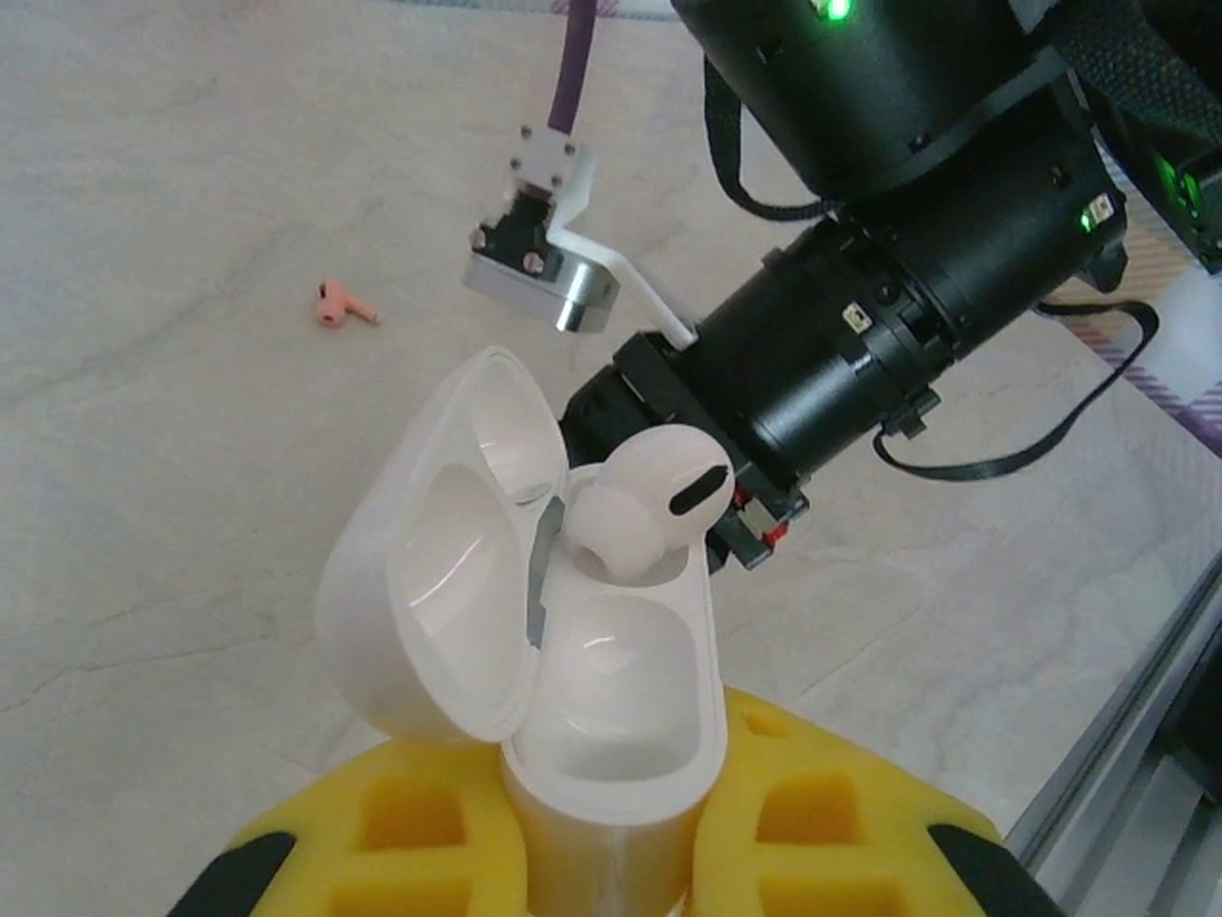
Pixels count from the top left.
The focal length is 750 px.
The side of the image the glossy white earbud at <663, 486> must move toward to reach the pink earbud at <333, 306> is the left.
Pushing the glossy white earbud at <663, 486> to the pink earbud at <333, 306> moves it, in depth from the camera, farther
Along the image's vertical axis, the glossy white earbud at <663, 486> is displaced from the pink earbud at <333, 306> in this direction: down.
